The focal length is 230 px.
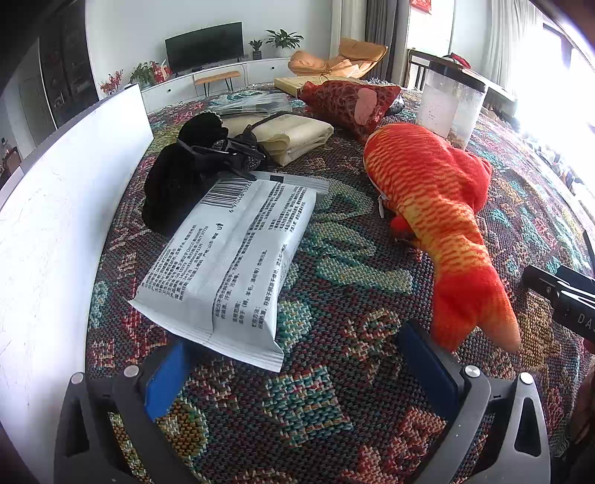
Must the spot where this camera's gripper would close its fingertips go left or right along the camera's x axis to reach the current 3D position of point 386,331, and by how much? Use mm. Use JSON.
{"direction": "right", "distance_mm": 45}

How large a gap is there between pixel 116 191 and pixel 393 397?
275 millimetres

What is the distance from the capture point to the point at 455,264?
99 millimetres

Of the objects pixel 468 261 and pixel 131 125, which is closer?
pixel 468 261

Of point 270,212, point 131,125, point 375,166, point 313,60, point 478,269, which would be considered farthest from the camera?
point 313,60

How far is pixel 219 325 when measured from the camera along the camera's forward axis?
3.53 inches

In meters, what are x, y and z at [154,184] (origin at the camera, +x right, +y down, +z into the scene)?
(-0.095, -0.046, 0.121)

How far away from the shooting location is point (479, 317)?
0.274 ft

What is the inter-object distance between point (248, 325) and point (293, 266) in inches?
2.06

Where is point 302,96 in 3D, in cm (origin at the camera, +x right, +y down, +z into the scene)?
(0.1, -21.4, 25.6)

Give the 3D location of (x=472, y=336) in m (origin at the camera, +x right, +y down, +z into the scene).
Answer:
(0.103, 0.048, 0.103)

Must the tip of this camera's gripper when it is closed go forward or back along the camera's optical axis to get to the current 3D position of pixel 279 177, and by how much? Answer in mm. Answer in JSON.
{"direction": "forward", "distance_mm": 20}

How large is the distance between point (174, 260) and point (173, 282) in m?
0.014

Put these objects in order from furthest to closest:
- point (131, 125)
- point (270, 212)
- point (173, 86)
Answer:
point (173, 86) > point (131, 125) > point (270, 212)

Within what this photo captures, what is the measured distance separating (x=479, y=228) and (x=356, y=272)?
0.432ft

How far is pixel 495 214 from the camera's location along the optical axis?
16.8 cm

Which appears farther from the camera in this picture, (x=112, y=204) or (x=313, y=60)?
(x=313, y=60)

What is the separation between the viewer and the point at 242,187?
0.142 metres

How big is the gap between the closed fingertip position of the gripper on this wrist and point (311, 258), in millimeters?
35

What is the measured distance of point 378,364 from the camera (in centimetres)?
9.9

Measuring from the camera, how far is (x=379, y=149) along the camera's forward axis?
153 mm

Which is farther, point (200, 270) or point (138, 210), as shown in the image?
point (138, 210)

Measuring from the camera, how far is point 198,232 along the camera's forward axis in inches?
4.70

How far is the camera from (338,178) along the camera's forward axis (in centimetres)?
18.6

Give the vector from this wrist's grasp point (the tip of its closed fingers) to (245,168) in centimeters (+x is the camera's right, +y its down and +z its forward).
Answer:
(-3.7, -9.4, 1.4)

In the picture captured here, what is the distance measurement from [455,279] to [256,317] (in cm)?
9.7

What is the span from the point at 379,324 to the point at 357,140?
20.2 centimetres
